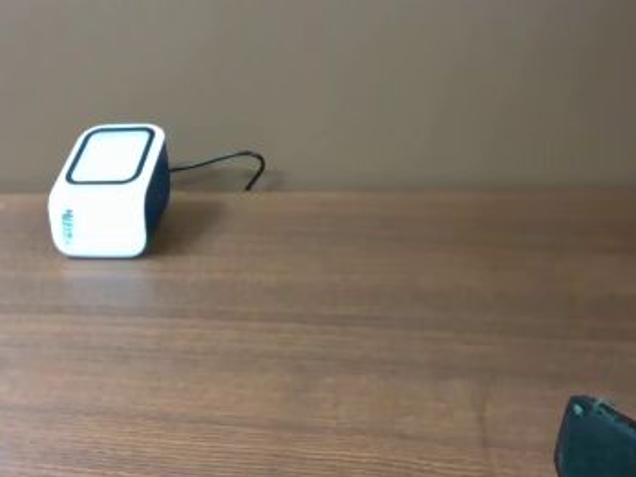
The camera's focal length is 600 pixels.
For the fingertips to be even with the small white box-shaped scanner near x=106, y=190, the arm must advance 40.0 cm.
The small white box-shaped scanner near x=106, y=190 lies to the gripper's left.
